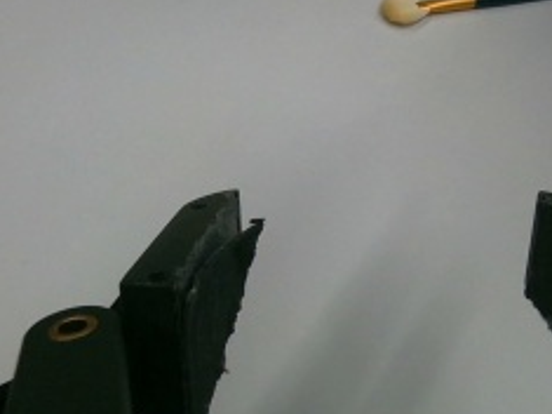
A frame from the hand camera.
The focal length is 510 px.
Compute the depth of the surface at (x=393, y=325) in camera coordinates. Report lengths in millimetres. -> The camera is 182 mm from the surface at (x=393, y=325).
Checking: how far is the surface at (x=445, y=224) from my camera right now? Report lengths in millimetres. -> 204 mm, roughly.
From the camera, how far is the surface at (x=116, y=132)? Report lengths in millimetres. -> The depth is 235 mm.
